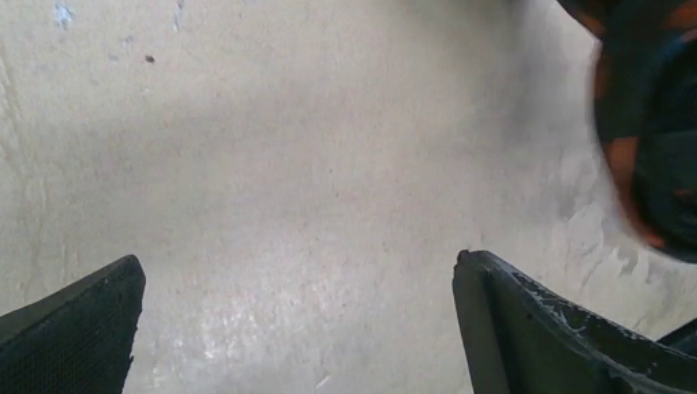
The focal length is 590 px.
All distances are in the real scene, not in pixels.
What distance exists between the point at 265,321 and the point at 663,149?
161 millimetres

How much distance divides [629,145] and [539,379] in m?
0.113

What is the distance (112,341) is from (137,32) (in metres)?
0.128

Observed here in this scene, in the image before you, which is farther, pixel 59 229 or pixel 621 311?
pixel 621 311

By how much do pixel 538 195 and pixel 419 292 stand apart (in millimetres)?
96

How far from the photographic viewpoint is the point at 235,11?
0.231 m

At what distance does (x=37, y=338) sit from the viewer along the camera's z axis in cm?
9.5

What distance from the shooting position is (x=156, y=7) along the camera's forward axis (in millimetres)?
214

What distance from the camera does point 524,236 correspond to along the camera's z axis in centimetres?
32.3

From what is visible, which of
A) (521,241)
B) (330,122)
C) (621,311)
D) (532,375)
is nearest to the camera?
(532,375)

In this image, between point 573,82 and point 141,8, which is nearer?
point 141,8

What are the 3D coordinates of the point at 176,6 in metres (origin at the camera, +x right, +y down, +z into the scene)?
(-0.066, -0.073, 0.219)

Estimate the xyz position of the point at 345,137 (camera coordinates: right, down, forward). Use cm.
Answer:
(-0.1, -2.7, 26.1)

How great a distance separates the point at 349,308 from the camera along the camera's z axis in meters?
0.265

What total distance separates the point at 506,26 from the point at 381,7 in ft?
0.272

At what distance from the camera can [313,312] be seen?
0.254m

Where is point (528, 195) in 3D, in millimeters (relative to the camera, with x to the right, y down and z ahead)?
(99, -1, 324)

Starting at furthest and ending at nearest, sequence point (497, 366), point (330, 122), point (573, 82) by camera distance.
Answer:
point (573, 82), point (330, 122), point (497, 366)

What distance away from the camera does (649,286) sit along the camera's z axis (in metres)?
0.389

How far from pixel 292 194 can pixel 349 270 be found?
0.045 m

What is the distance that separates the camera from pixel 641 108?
0.184 meters

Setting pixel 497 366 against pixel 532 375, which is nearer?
pixel 532 375

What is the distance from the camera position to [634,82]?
0.184 m
